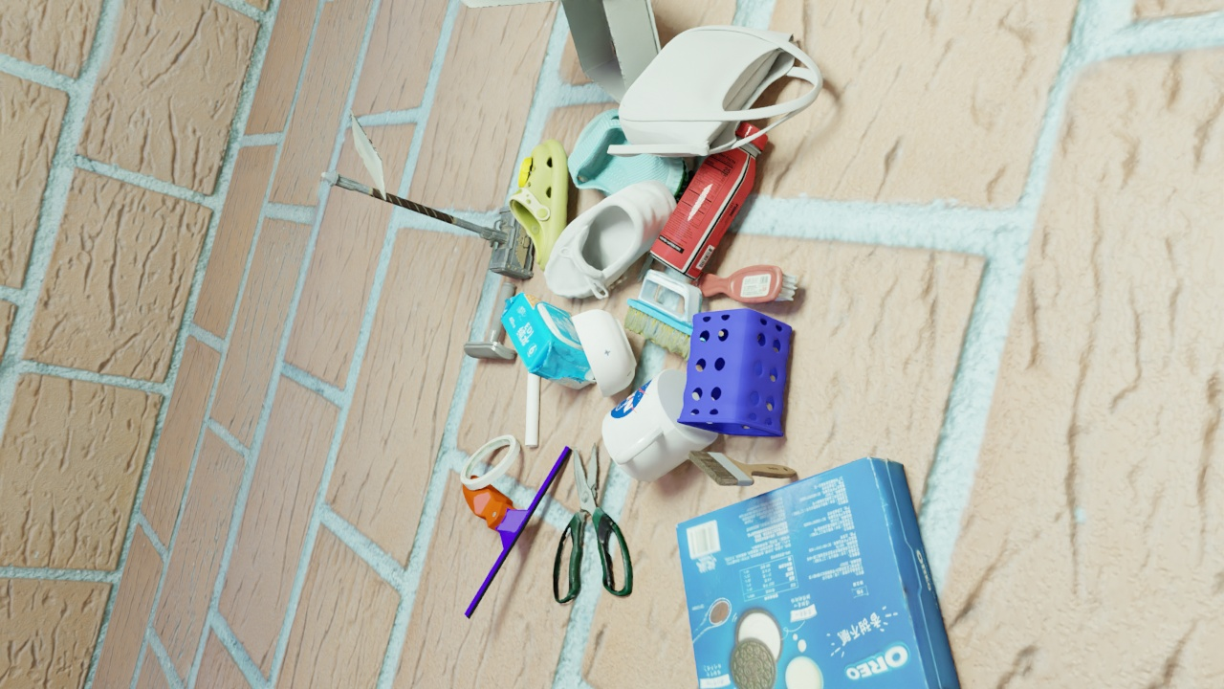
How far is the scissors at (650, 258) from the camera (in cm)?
105.3
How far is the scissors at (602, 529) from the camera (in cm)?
107.1
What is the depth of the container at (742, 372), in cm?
88.3
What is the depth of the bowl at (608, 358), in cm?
104.2
